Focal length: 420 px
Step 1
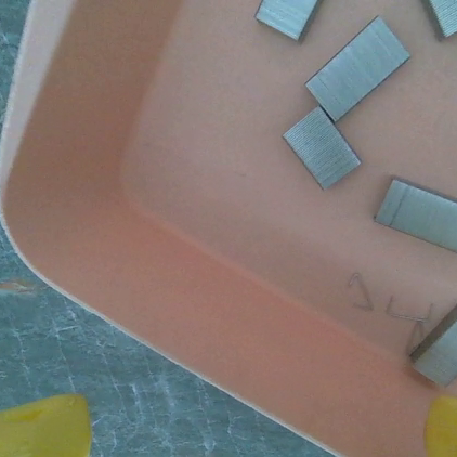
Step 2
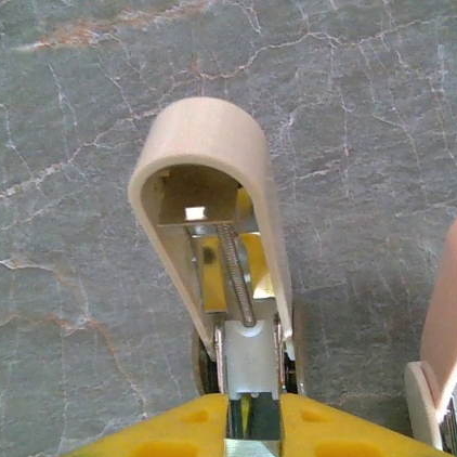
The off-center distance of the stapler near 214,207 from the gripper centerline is 0.7 cm left.
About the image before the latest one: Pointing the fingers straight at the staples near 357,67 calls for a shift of 2.4 cm right and 6.9 cm up.
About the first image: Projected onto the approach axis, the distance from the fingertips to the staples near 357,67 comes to 4.4 cm.
